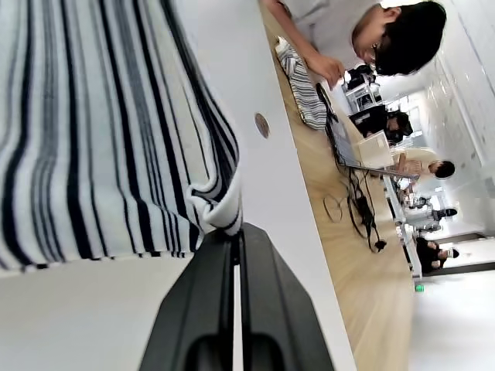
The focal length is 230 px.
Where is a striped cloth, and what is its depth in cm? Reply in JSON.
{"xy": [312, 107], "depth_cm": 66.3}
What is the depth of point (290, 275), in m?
0.07
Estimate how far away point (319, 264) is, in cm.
40.0
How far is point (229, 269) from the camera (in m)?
0.07
